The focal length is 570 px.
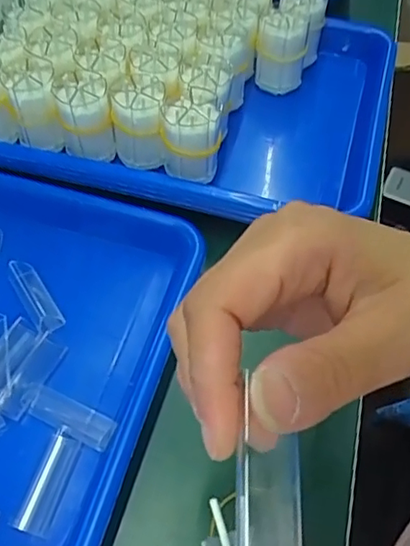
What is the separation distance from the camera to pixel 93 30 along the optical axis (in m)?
0.45

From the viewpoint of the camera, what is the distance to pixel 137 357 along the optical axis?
1.196 ft

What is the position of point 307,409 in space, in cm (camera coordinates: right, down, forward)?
(2.7, 3.6, 15.2)

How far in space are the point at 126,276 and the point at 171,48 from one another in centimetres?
17.8

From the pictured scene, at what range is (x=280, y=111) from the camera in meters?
0.50

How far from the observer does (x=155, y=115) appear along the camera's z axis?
39.8 centimetres

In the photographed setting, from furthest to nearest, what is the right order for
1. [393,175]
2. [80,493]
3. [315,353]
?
1. [393,175]
2. [80,493]
3. [315,353]

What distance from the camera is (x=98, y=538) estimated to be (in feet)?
0.94

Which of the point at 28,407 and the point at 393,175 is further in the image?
the point at 393,175

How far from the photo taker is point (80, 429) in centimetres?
33.0

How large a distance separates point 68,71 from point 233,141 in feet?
0.46

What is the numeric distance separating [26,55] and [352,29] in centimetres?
28.6

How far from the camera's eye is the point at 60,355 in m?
0.36

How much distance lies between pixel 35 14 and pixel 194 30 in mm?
130

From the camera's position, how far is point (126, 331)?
37.4 centimetres

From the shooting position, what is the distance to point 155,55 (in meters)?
0.42

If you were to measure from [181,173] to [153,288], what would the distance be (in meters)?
0.09

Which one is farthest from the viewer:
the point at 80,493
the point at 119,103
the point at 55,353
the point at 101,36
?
the point at 101,36

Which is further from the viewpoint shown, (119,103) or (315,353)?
(119,103)

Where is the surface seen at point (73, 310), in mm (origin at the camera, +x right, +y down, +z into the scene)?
(-88, 25, 378)

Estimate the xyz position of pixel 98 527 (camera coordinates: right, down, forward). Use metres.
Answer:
(-0.054, 0.130, 0.288)

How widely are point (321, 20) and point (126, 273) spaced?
0.28m

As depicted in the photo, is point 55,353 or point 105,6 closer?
point 55,353
